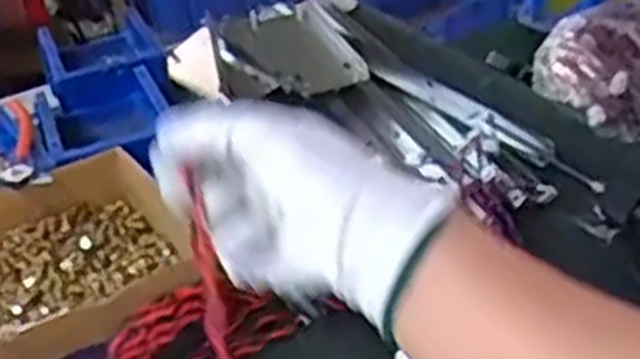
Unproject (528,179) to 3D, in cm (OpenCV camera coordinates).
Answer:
(15.6, 0.0, 77.2)

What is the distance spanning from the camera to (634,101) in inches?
32.18

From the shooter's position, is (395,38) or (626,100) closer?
(626,100)

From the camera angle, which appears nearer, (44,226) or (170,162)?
(170,162)

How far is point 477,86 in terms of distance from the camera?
3.162ft

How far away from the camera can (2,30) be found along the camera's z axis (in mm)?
2235

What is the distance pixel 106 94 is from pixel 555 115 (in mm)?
401

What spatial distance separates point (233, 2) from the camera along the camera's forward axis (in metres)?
2.108

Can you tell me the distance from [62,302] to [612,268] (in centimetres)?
36.6

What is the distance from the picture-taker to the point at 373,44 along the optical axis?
3.441ft

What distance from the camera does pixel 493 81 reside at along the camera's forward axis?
37.50 inches

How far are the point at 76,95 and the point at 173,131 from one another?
0.468 meters

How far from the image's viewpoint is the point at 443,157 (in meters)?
0.804

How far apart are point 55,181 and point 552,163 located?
14.42 inches

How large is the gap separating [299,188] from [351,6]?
71.6 centimetres

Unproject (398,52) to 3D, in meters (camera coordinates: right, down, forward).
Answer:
(0.081, -0.131, 1.055)

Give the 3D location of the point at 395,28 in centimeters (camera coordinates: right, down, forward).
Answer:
(7.9, -15.8, 107.6)

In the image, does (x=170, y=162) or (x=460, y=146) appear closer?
(x=170, y=162)

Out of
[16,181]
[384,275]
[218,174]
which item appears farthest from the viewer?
[16,181]

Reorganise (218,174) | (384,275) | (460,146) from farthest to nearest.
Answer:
(460,146)
(218,174)
(384,275)

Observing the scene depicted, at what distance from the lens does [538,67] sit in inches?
36.79

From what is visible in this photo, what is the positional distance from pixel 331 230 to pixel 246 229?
5.7 cm

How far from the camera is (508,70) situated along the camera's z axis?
94.8 cm
